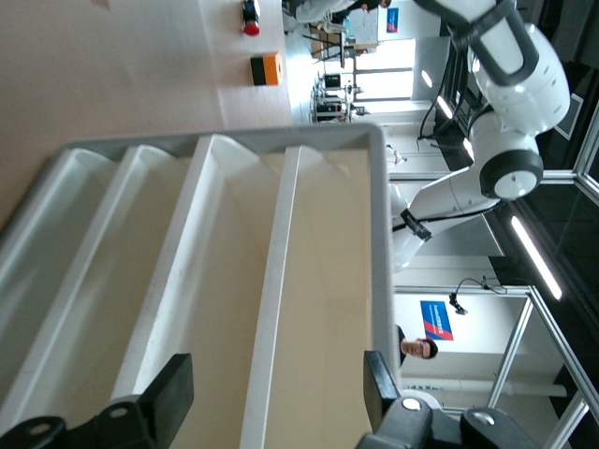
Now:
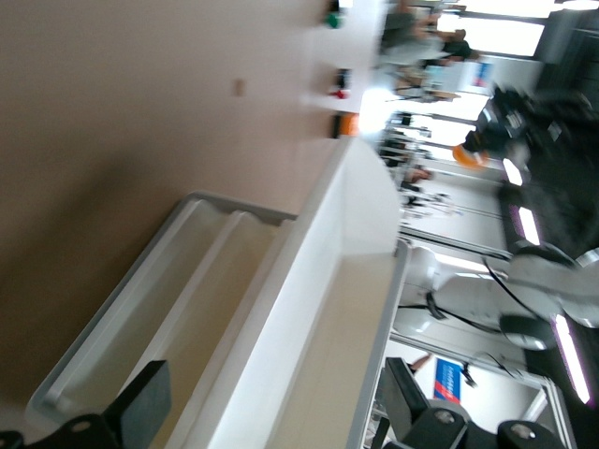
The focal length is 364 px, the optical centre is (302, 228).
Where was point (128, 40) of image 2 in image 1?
out of view
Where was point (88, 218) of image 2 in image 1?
out of view
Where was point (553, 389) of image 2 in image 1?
[536, 293]
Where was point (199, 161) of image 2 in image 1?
[66, 98]
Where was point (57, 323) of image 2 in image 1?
out of view
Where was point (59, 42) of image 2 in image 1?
out of view
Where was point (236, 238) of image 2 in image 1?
[142, 183]
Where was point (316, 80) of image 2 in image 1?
[217, 11]
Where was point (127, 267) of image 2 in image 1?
out of view
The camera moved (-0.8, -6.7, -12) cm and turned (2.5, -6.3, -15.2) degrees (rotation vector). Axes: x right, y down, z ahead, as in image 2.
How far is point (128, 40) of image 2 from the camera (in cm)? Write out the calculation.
Same point in image 1: out of view, so can't triangulate
Depth: about 33.1 cm
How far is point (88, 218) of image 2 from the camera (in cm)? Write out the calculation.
Same point in image 1: out of view, so can't triangulate
Depth: about 33.7 cm
